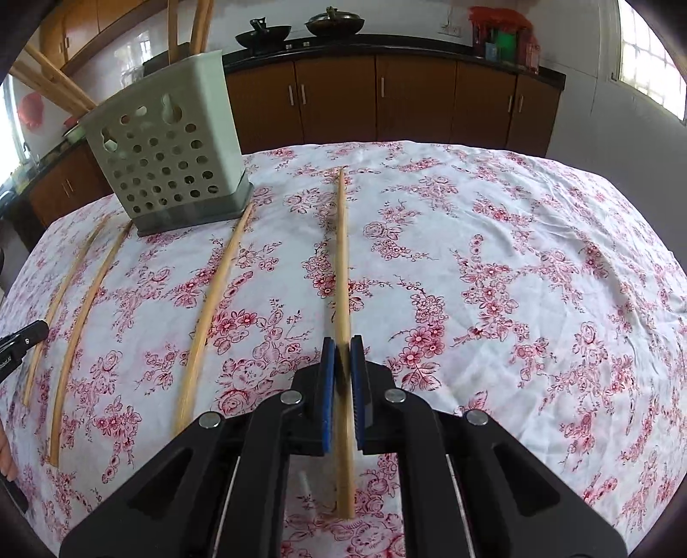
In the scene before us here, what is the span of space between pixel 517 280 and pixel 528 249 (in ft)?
0.143

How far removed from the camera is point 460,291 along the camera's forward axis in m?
0.155

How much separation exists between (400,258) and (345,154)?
176mm

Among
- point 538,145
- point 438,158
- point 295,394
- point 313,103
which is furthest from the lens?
point 538,145

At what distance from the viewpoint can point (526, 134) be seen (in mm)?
1165

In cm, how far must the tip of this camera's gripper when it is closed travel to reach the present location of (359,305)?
3.3

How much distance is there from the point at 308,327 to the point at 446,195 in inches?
6.99

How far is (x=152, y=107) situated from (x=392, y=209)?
212 mm

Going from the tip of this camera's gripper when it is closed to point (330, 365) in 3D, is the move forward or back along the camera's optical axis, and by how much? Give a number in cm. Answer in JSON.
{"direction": "back", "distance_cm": 3.5}

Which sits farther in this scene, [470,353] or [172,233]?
[172,233]

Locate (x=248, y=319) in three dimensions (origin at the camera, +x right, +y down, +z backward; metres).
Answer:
(-0.056, 0.024, -0.149)

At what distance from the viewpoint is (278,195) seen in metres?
0.237

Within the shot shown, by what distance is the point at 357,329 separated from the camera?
0.142 m

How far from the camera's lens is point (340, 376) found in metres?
0.117

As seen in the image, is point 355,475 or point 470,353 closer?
point 355,475

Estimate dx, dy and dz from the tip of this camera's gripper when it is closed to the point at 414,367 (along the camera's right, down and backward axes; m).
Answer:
(0.035, 0.008, 0.004)

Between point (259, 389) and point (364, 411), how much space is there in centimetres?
7.2

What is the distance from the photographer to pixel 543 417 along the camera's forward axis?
0.096m

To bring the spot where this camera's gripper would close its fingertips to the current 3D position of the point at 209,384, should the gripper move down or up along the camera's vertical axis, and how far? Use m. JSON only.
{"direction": "down", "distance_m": 0.021}

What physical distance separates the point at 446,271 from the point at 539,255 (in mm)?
92

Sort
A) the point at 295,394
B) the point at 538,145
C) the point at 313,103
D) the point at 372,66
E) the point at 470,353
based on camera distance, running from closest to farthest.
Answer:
the point at 295,394
the point at 470,353
the point at 372,66
the point at 313,103
the point at 538,145

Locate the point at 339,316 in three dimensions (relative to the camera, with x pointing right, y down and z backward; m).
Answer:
(-0.002, 0.021, -0.146)

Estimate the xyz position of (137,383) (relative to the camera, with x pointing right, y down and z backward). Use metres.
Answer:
(-0.128, 0.065, -0.119)

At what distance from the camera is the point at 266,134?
1.212m

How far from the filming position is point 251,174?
0.269 meters

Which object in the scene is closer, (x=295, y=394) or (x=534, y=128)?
(x=295, y=394)

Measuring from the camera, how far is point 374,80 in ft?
3.352
